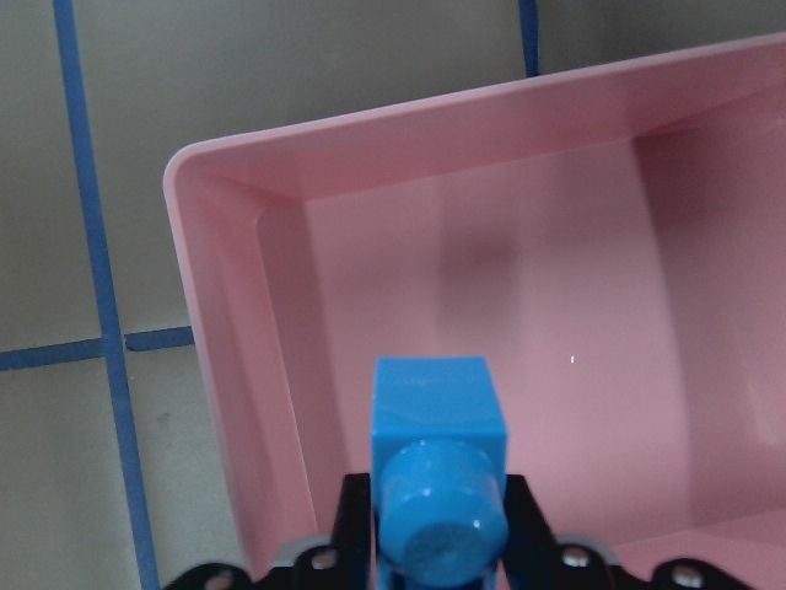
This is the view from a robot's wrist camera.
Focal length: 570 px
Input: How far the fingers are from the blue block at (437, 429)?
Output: About 37 millimetres straight-line.
